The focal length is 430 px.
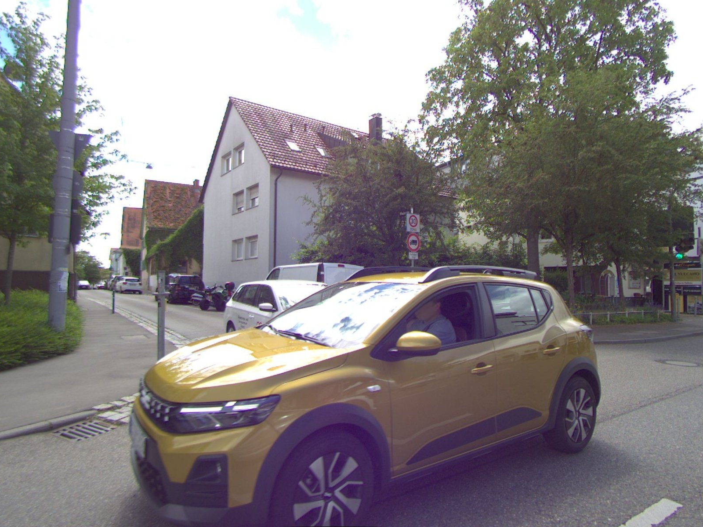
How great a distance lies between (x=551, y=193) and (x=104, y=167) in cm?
1444

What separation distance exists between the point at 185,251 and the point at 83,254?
1273 cm

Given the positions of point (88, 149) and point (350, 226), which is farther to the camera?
point (350, 226)

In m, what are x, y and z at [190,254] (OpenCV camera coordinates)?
(-14.92, -0.80, 39.66)

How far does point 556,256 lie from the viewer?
102 ft

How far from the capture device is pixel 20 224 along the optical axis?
11.1m

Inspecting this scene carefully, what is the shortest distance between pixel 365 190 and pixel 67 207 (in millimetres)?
8824

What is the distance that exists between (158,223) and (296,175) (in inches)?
1090

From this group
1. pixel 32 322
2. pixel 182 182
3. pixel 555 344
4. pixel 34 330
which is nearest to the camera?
pixel 555 344

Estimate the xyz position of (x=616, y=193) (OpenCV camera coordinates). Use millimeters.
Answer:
(8023, -2027, 13432)

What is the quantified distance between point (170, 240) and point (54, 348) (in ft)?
107

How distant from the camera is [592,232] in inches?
562

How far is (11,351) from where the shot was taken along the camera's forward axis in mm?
6952

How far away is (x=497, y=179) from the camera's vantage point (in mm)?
13984

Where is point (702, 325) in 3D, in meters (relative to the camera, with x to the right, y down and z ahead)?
(11.23, 1.91, 14.27)

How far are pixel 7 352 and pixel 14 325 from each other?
0.89 m

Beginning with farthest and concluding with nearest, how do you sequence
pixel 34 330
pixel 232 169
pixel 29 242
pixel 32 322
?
pixel 232 169
pixel 29 242
pixel 32 322
pixel 34 330

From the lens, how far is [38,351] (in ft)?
25.3

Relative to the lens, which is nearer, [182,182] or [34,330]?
[34,330]

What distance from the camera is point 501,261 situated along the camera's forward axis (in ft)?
83.3

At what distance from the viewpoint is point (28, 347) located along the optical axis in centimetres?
728

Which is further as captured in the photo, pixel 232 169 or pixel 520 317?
pixel 232 169

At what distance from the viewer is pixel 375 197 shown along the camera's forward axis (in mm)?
14422
